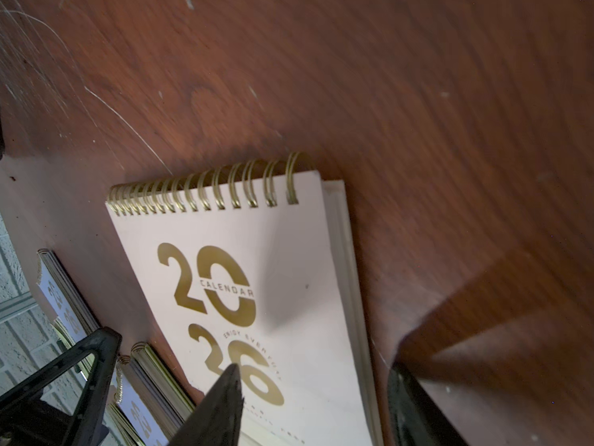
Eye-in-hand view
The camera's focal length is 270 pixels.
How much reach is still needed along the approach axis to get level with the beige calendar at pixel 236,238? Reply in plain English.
In the pointing direction, the distance still to close between the jaws and the beige calendar at pixel 236,238 is 24 mm.
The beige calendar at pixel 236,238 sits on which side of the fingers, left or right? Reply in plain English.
With respect to the fingers, the beige calendar at pixel 236,238 is located on the left.
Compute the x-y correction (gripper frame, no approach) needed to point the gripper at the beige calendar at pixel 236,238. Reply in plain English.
The in-plane displacement from the gripper axis to the beige calendar at pixel 236,238 amounts to 31 mm left and 40 mm up.
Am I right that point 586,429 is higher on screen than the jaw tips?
No.
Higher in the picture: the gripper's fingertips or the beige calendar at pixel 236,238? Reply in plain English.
In the picture, the beige calendar at pixel 236,238 appears higher than the gripper's fingertips.
